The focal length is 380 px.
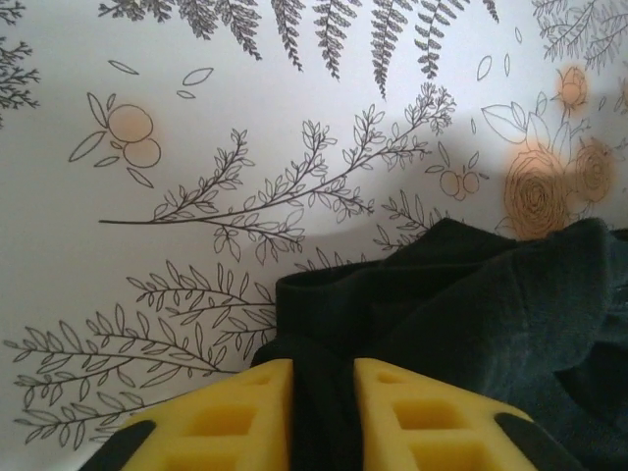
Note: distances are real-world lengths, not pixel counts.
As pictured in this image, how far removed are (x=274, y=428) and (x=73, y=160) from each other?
76 mm

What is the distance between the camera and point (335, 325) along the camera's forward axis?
106 millimetres

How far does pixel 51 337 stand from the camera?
0.288 feet

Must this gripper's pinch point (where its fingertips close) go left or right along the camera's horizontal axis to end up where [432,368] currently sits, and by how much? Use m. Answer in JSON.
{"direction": "right", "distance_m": 0.028}

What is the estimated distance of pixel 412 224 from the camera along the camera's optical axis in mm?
132

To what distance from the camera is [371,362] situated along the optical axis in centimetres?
8.6

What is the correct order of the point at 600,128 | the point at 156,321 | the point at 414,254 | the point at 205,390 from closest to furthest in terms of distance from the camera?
the point at 205,390, the point at 156,321, the point at 414,254, the point at 600,128

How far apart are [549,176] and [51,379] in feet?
0.616

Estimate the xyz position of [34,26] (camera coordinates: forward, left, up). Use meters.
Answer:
(0.088, 0.065, 0.048)

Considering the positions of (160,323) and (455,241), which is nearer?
(160,323)

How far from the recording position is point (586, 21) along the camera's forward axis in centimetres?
17.6

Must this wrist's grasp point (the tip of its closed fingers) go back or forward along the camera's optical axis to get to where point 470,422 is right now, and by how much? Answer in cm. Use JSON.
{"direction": "back", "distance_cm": 3.1}

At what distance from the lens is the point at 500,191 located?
0.150 m

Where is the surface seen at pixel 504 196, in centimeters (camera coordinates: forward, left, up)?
(15.1, -7.4, 1.6)

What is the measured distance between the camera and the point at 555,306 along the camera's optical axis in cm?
10.6

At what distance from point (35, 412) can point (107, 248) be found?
0.040m

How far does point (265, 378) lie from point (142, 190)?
56mm

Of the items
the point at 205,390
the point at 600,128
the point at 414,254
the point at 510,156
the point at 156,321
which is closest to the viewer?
the point at 205,390

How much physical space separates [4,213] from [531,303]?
0.435 ft

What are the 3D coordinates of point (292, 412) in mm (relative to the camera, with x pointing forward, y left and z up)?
(91, 6, -42)

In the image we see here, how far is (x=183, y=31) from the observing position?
3.99 inches

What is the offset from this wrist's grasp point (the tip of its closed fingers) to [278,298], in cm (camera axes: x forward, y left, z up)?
(1.6, 1.3, 1.6)

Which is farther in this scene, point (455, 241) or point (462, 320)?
point (455, 241)

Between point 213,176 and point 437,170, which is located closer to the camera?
point 213,176

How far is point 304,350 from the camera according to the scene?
95mm

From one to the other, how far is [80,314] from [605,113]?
8.98 inches

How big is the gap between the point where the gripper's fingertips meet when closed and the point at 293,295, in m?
0.023
